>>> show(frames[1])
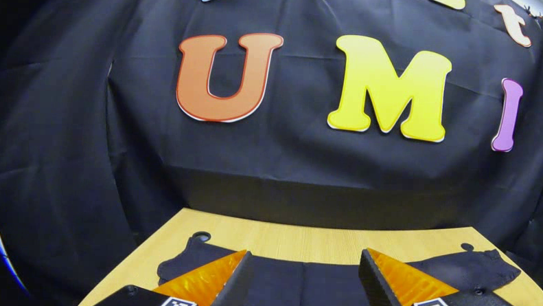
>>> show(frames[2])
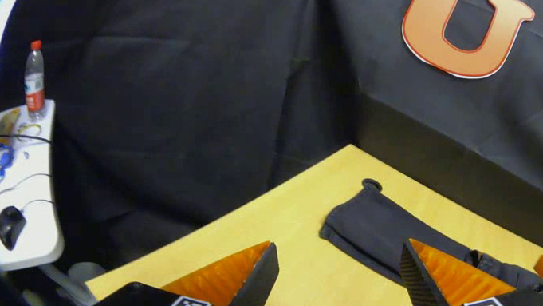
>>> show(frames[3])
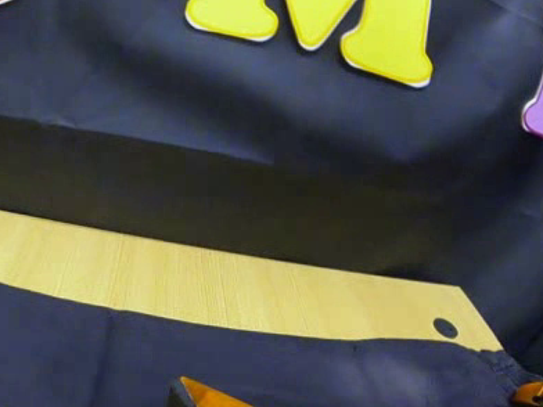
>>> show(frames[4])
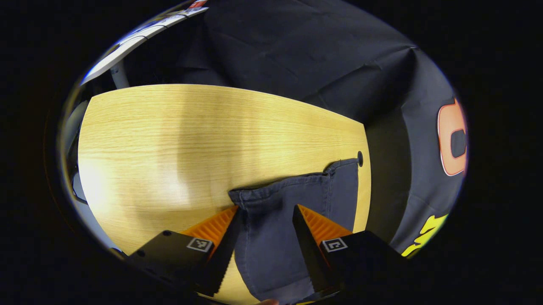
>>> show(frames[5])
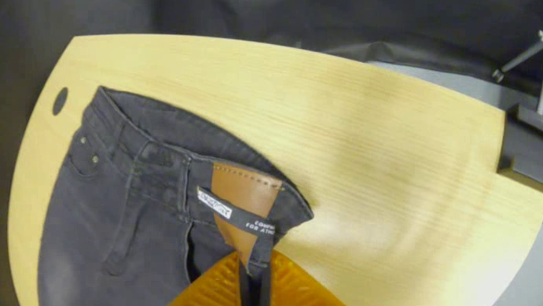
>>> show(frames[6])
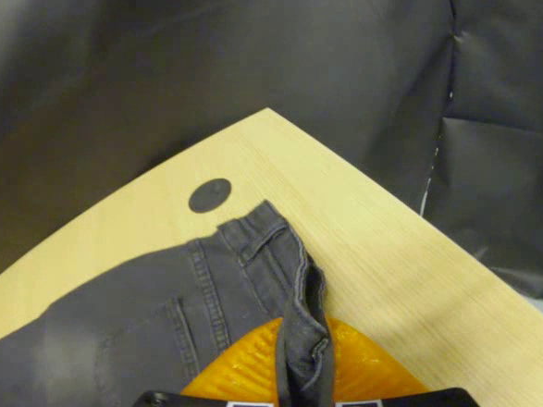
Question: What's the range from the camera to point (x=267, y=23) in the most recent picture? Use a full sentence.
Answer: Point (x=267, y=23) in the most recent picture has a depth from the camera of 31.7 centimeters.

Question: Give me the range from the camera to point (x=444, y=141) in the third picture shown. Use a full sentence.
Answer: The photo places point (x=444, y=141) in the third picture shown at a depth of 62.7 centimeters.

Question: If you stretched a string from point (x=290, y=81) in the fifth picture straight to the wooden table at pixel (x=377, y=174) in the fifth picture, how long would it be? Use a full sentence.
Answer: A string stretched from point (x=290, y=81) in the fifth picture to the wooden table at pixel (x=377, y=174) in the fifth picture would measure 10.7 centimeters.

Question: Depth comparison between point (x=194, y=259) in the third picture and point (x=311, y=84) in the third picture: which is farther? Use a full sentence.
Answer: As for point (x=194, y=259) in the third picture and point (x=311, y=84) in the third picture, the farther away is point (x=194, y=259) in the third picture.

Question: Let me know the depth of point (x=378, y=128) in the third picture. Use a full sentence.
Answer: Looking through the camera, point (x=378, y=128) in the third picture is about 60.8 centimeters away.

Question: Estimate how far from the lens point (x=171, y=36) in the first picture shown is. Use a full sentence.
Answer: The camera is separated from point (x=171, y=36) in the first picture shown by 57.4 centimeters.

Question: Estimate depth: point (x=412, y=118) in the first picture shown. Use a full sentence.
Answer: The distance between the lens and point (x=412, y=118) in the first picture shown is 48.1 centimeters.

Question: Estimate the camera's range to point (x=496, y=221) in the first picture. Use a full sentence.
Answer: The photo places point (x=496, y=221) in the first picture at a depth of 48.3 centimeters.

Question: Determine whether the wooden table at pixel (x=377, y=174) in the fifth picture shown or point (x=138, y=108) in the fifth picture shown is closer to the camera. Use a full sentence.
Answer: Comparing how far the wooden table at pixel (x=377, y=174) in the fifth picture shown and point (x=138, y=108) in the fifth picture shown are from the camera, the nearer is the wooden table at pixel (x=377, y=174) in the fifth picture shown.

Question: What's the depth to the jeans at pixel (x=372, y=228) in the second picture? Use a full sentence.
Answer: The jeans at pixel (x=372, y=228) in the second picture is at a depth of 43.4 centimeters.

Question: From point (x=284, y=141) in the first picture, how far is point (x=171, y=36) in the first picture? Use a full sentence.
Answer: A straight line from point (x=284, y=141) in the first picture to point (x=171, y=36) in the first picture would be 55.0 centimeters long.

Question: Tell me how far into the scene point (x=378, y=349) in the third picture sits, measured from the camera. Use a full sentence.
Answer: Point (x=378, y=349) in the third picture is at a depth of 56.1 centimeters.

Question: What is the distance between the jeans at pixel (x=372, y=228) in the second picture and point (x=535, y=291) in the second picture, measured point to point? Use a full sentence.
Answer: Measured point to point, the jeans at pixel (x=372, y=228) in the second picture and point (x=535, y=291) in the second picture are 41.6 centimeters apart.

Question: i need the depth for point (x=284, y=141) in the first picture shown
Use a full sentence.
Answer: The estimated depth of point (x=284, y=141) in the first picture shown from the camera is 56.6 centimeters.

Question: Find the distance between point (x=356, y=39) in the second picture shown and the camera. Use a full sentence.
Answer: The camera's distance to point (x=356, y=39) in the second picture shown comes out to 57.7 centimeters.

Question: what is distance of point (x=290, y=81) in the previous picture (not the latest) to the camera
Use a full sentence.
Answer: The camera is separated from point (x=290, y=81) in the previous picture (not the latest) by 19.9 centimeters.

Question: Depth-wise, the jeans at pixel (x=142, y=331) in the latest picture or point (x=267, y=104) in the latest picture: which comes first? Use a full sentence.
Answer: Of the two, the jeans at pixel (x=142, y=331) in the latest picture and point (x=267, y=104) in the latest picture, the one nearest the camera is the jeans at pixel (x=142, y=331) in the latest picture.

